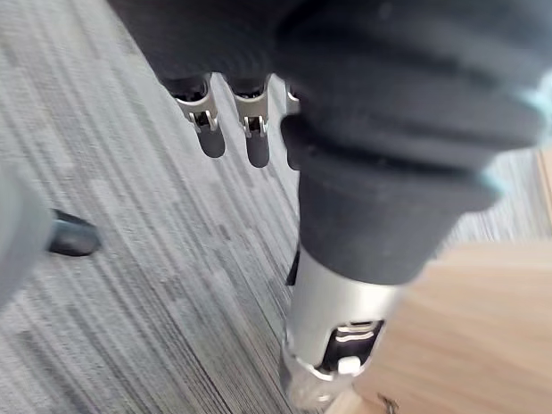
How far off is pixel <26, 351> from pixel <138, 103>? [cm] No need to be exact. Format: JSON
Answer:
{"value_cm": 50}
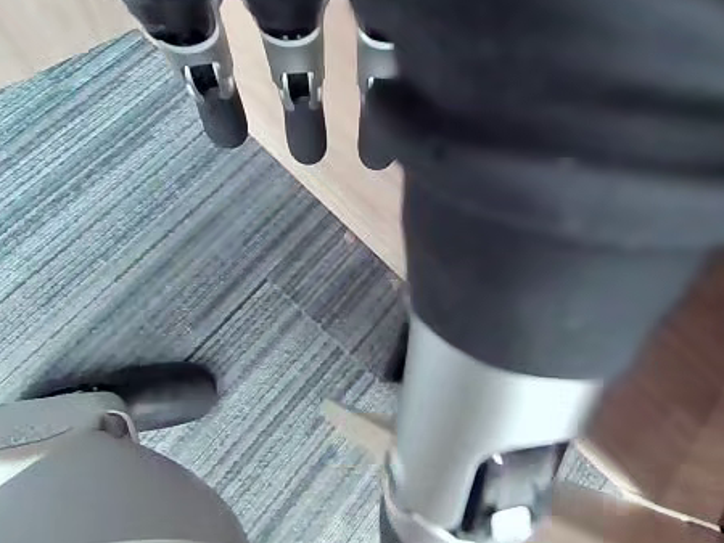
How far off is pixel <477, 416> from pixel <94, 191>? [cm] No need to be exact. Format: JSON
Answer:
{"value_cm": 59}
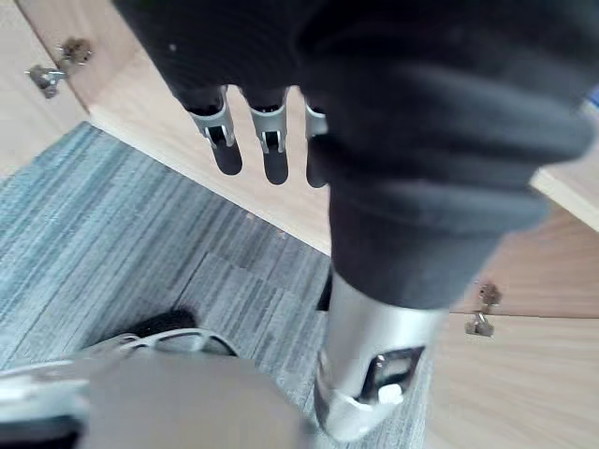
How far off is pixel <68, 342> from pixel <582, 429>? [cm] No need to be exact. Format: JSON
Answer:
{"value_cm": 77}
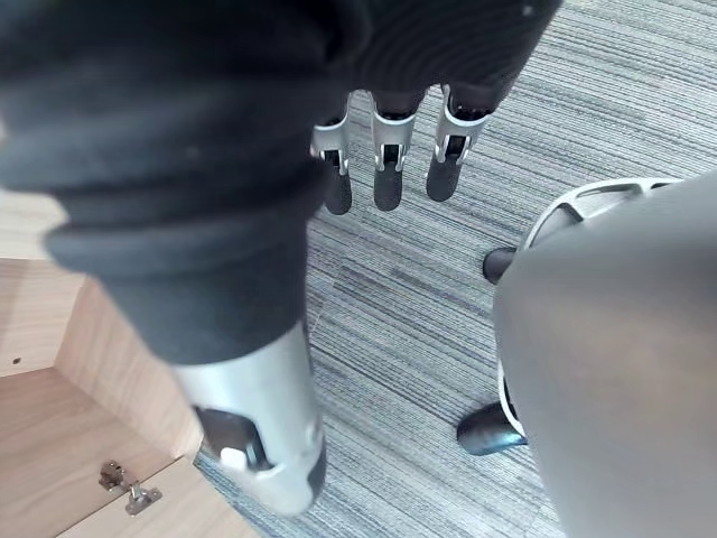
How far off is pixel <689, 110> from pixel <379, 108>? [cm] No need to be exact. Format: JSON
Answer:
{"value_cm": 64}
